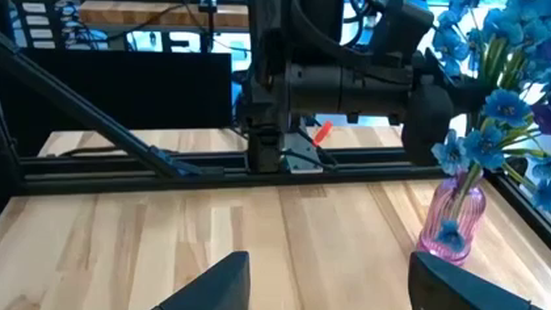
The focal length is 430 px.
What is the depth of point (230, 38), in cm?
155.4
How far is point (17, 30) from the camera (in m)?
1.518
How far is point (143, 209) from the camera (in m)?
0.587
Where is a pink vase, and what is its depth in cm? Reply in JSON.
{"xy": [440, 212], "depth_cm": 51.6}
